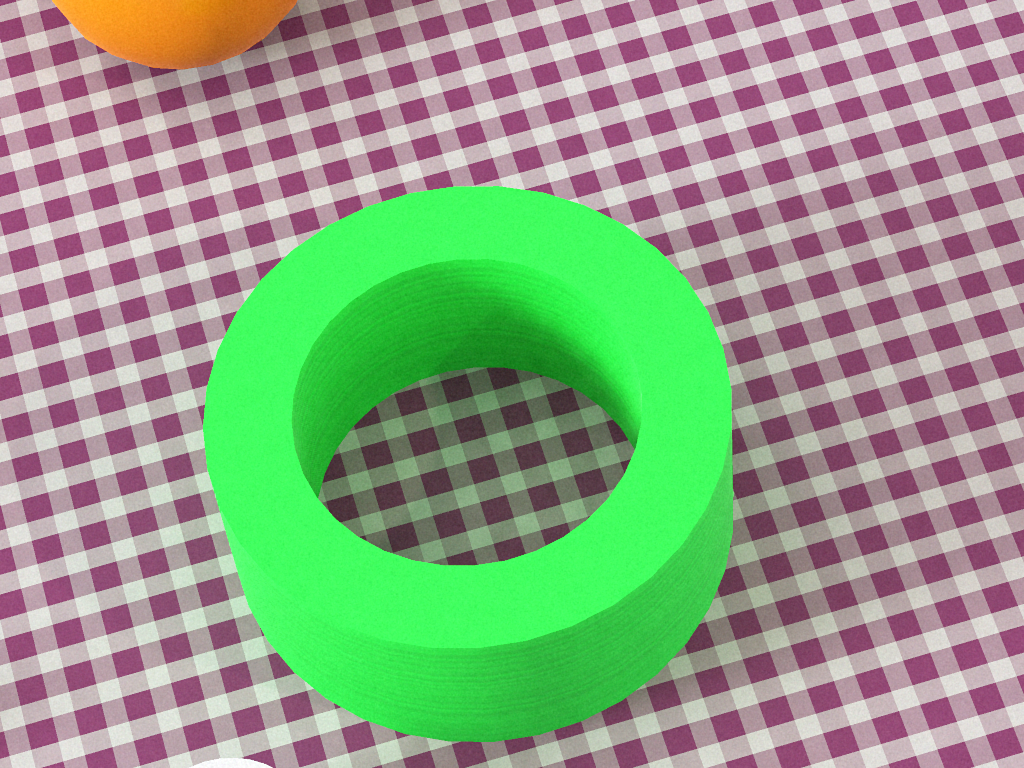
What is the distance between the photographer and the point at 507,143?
84.8 centimetres

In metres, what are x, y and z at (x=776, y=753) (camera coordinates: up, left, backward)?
(-0.081, -0.058, -0.764)

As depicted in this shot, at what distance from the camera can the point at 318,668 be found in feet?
2.507

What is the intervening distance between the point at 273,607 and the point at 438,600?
0.042 m

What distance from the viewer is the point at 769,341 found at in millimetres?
816

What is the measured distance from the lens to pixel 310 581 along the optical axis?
2.423 feet

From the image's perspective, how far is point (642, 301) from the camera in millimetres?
767

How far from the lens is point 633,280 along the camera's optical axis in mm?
770

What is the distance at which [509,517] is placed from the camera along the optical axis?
2.616 feet

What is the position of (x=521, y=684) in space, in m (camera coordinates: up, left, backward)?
(-0.064, -0.002, -0.747)

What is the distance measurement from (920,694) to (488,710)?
9.6cm

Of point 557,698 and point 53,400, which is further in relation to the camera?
point 53,400

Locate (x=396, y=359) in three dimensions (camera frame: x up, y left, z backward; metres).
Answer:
(0.006, 0.026, -0.804)

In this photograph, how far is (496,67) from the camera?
0.859 m

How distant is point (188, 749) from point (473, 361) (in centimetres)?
11.4

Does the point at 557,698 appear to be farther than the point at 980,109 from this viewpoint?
No

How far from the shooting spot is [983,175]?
83.5cm

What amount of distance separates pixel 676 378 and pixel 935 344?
0.084 m

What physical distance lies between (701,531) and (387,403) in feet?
0.330

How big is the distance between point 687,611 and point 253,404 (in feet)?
0.344
